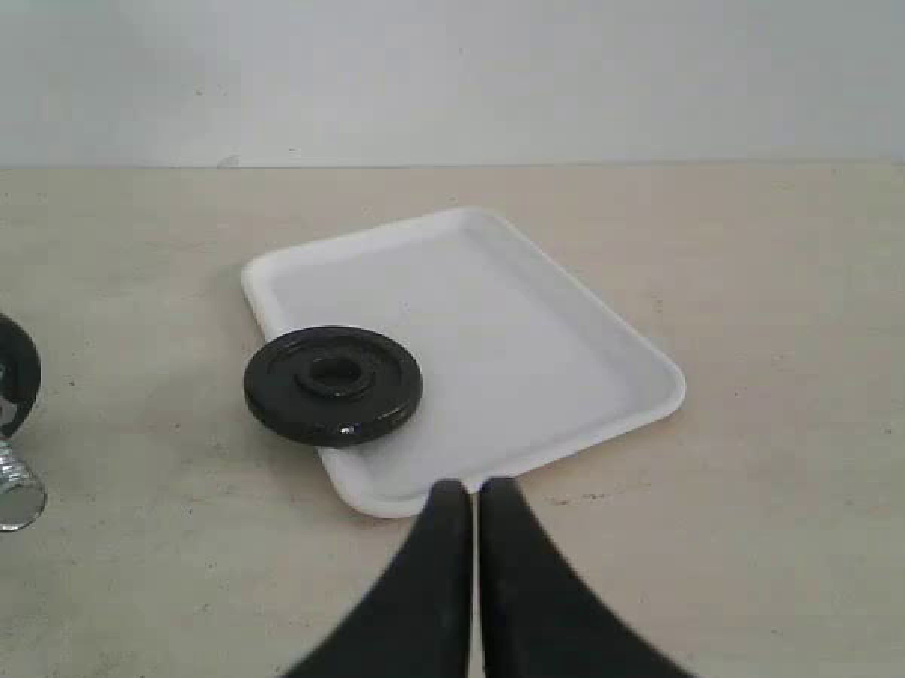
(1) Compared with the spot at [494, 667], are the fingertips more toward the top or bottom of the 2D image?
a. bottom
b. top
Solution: b
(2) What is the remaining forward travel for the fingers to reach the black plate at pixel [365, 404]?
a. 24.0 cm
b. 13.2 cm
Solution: a
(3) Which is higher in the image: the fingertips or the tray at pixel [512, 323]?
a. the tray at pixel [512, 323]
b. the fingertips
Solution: a
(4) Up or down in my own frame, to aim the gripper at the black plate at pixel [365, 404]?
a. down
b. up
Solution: a
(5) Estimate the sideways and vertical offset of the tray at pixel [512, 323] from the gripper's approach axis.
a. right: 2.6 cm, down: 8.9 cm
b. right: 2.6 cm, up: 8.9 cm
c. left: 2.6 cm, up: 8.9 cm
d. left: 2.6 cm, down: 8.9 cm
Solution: a
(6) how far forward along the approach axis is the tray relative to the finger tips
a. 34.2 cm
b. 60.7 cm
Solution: a
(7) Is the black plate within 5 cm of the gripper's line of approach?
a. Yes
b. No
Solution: b
